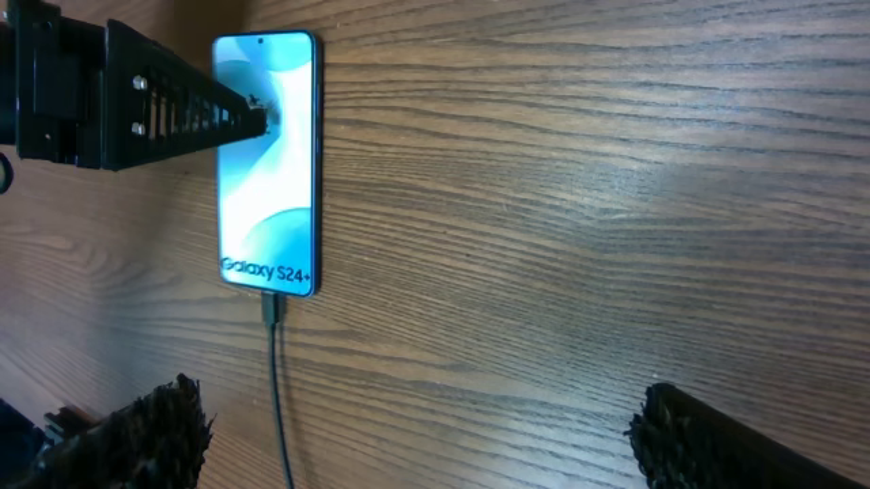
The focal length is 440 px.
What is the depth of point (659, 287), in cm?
18.4
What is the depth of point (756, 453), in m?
0.064
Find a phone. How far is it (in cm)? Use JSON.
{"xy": [267, 61], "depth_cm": 25.9}
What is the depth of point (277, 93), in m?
0.260
